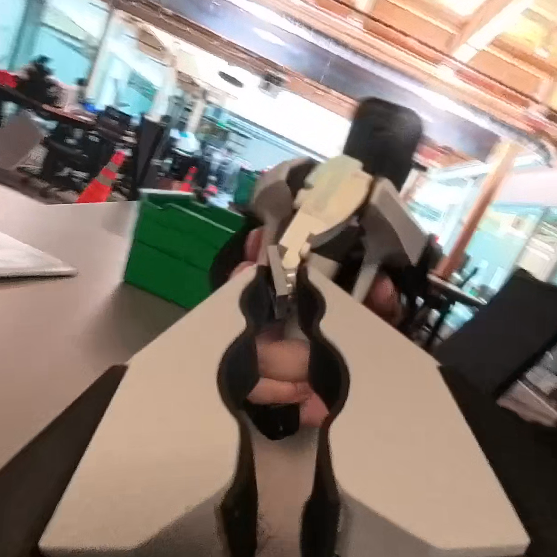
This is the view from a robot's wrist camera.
Say the depth of point (178, 451). I need it in inches. Return JSON.
Answer: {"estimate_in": 3.0}
I'd like the distance from the camera to point (40, 89). I need it in inches. Return JSON.
Answer: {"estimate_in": 170.0}
Point (484, 500) is how far from the camera? I need it in inches. Return JSON.
Answer: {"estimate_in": 2.6}
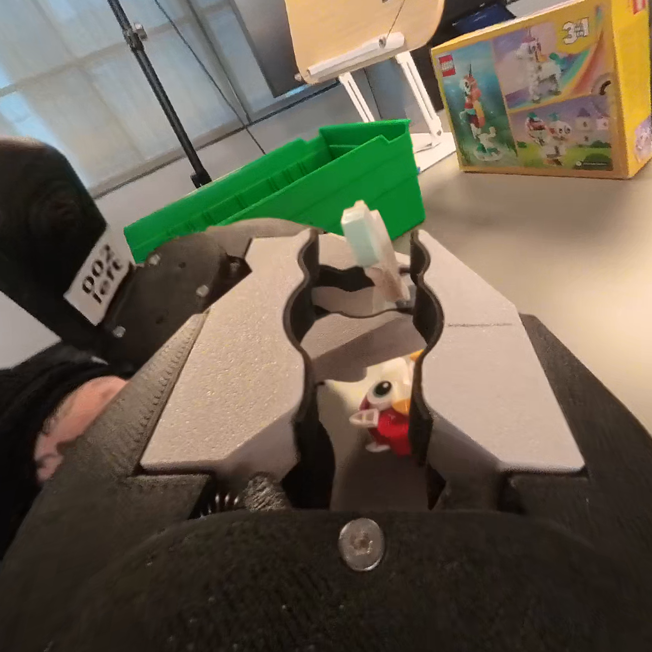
Say the depth of point (579, 149). I need it in inches. Return JSON.
Answer: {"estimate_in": 12.3}
I'd like the distance from the camera to point (629, 124). I need it in inches. Return JSON.
Answer: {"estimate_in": 10.8}
Point (36, 47) is how far from the camera? I need it in inches. Return JSON.
Answer: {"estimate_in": 85.3}
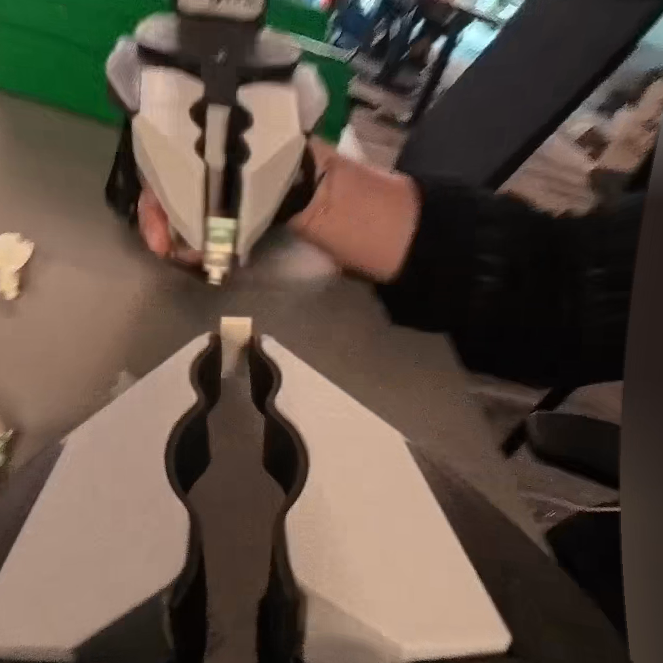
Say the depth of point (387, 627). I need it in inches. Return JSON.
Answer: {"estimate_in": 2.5}
I'd like the distance from the camera to point (548, 203). I need it in inches. Return JSON.
Answer: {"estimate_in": 155.6}
Point (599, 222) is how far from the camera? I need it in inches. Return JSON.
Answer: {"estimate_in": 15.2}
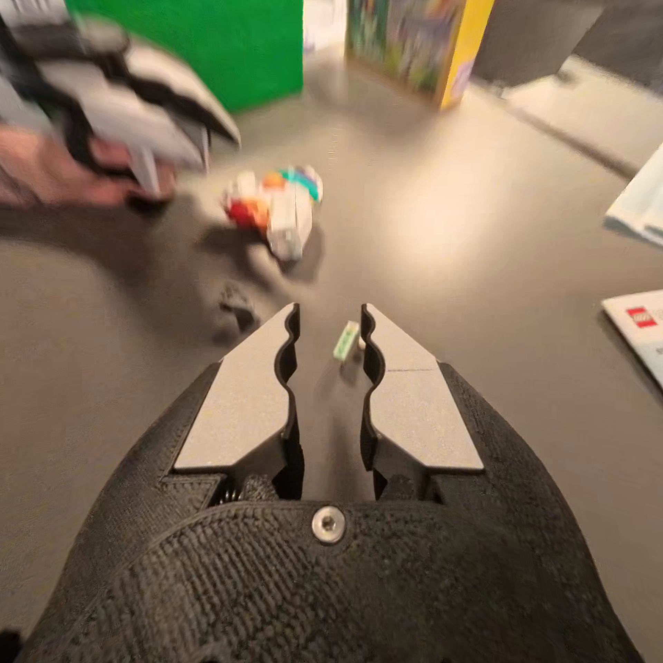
Say the depth of point (84, 63). I need it in inches. Return JSON.
Answer: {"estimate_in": 6.7}
I'd like the distance from the camera to point (431, 368). I need it in inches. Return JSON.
Answer: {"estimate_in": 3.6}
Point (57, 311) is how far from the camera? I need it in inches. Return JSON.
Answer: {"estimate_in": 8.5}
